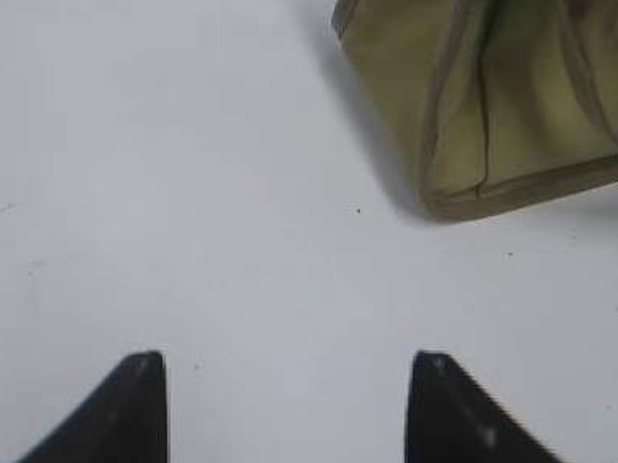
Report the depth value at the point at <467, 16>. Use metres. No need to be exact.

roughly 0.31 metres

Determine whether the point at <485, 307> is positioned at a distance of less than 0.7 metres from the camera. Yes or no?

yes

Compare the depth of the point at <306, 174> and the point at <454, 169>. Which is farther?

the point at <306, 174>

In this picture, how far from the camera is the point at <459, 385>? Use metres. No need to be exact.

roughly 0.11 metres

Can you tell how far the point at <238, 420> is from the camera? Use metres. No need to be exact.

roughly 0.34 metres

What's the 3D distance the point at <238, 420> to the point at <8, 40>? Use metres. No need to be exact.

roughly 0.30 metres

What is the true 3D distance from the point at <467, 16> to the point at <485, 307>? Use metres. No need to be exact.

roughly 0.14 metres

How far do you reckon the point at <454, 169> is from the point at <306, 174>? Use metres. No need to be exact.

roughly 0.09 metres

